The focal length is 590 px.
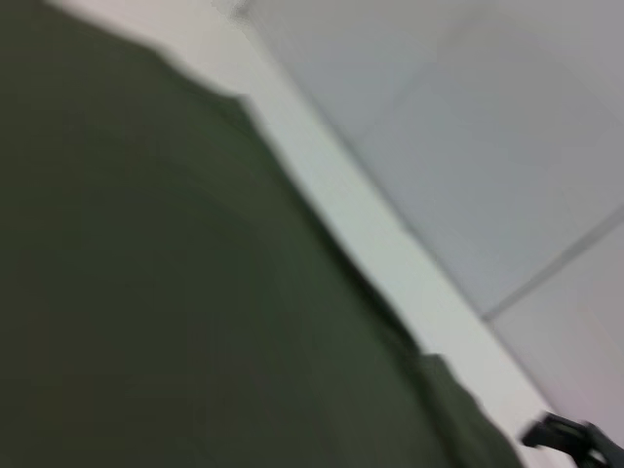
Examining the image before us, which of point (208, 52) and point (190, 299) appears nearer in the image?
point (190, 299)

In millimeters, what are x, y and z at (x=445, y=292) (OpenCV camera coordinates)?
(200, 77, 851)

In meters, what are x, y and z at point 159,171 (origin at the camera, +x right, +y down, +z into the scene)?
(-0.115, -0.053, 0.468)

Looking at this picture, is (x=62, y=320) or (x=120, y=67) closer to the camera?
(x=62, y=320)

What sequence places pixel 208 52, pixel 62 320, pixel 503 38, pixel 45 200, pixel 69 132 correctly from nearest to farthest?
pixel 62 320 < pixel 45 200 < pixel 69 132 < pixel 208 52 < pixel 503 38

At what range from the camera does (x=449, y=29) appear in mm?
1005

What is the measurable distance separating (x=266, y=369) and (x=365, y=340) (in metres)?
0.162

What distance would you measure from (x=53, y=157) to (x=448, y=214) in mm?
716

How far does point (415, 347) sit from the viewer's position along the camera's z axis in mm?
593

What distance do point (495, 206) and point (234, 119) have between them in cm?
46.2

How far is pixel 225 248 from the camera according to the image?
459 mm

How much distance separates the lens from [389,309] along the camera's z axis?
611 mm

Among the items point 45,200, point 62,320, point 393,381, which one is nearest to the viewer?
point 62,320

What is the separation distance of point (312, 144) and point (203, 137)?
31.4 centimetres

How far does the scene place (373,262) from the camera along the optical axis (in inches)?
27.83

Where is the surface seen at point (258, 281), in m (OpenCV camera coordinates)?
(-0.036, 0.034, 0.461)

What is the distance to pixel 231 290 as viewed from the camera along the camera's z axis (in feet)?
1.388

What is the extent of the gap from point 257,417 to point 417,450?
17.4cm

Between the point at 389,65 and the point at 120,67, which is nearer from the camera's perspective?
the point at 120,67

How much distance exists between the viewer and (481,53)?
97.2 cm

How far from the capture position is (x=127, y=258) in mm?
361

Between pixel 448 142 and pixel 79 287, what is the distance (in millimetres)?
783

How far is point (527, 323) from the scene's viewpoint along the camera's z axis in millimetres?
891
